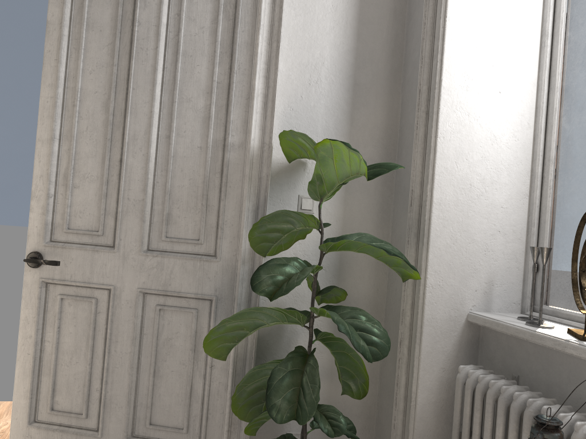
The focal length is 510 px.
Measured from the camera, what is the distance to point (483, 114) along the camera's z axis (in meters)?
2.12

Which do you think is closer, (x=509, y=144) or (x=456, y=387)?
(x=456, y=387)

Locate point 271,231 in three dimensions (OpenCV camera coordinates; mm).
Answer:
(-89, 31, 2107)

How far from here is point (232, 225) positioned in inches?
88.9

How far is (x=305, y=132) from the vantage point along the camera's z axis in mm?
2316

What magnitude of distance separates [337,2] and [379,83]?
16.4 inches

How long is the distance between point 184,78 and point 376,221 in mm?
1113

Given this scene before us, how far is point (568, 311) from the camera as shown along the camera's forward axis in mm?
1967

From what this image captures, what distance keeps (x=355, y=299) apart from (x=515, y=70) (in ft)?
4.02

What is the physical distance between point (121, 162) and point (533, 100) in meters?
1.86

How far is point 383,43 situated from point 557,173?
3.21 feet

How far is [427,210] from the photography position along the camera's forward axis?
81.9 inches

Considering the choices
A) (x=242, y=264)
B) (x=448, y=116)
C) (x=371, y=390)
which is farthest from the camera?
(x=371, y=390)

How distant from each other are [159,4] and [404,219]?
4.91 ft

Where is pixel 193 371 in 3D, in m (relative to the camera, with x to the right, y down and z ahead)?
(-0.45, 0.67, 2.29)

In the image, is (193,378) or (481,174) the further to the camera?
(193,378)

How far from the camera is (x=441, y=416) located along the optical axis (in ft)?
6.82

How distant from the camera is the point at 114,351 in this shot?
2.33 metres

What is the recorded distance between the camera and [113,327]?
2.33 meters

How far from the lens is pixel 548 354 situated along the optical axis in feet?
5.75

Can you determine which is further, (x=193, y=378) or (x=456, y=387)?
(x=193, y=378)

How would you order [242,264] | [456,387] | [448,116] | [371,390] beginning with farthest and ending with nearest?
1. [371,390]
2. [242,264]
3. [448,116]
4. [456,387]

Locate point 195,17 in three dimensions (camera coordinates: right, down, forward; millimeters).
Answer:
(-449, -951, 2336)
